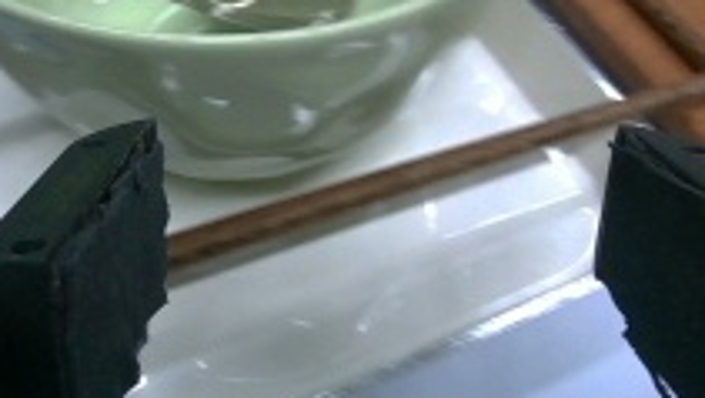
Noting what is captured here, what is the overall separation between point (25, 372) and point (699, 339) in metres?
0.070

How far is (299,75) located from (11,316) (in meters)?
0.058

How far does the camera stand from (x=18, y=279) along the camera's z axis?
6.6cm

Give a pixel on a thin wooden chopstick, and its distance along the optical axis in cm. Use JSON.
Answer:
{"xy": [446, 165], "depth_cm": 16.9}

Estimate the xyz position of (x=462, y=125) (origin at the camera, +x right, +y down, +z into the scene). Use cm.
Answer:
(2.7, -1.9, 18.2)

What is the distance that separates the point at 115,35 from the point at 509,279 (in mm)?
99

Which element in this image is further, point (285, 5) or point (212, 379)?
point (285, 5)

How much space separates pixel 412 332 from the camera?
0.151 metres

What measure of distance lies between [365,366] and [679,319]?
2.91 inches

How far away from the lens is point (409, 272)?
0.521ft

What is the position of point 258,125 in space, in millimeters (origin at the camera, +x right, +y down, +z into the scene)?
(-16, -13, 123)

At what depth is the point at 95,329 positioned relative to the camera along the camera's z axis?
73 mm

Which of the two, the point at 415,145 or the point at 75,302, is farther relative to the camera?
the point at 415,145

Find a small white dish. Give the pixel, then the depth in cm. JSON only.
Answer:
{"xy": [412, 285], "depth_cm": 15.7}

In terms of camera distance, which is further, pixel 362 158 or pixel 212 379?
pixel 362 158

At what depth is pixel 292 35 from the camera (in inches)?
3.98

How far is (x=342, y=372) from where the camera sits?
0.145m

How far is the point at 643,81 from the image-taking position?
0.606 feet

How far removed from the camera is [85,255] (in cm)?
7.0
